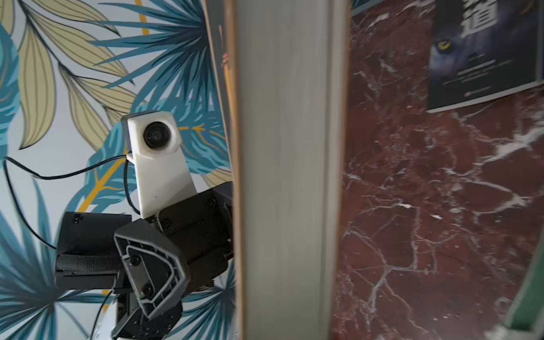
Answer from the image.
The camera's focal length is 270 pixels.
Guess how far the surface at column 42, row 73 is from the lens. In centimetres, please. It's 57 centimetres away.
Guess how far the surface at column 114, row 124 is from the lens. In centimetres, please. It's 65 centimetres away.
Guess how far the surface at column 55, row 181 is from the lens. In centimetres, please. It's 60 centimetres away.
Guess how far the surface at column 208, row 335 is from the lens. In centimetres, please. It's 81 centimetres away.
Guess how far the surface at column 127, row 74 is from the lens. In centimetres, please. It's 65 centimetres away.
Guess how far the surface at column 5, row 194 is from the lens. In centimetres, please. It's 56 centimetres away.
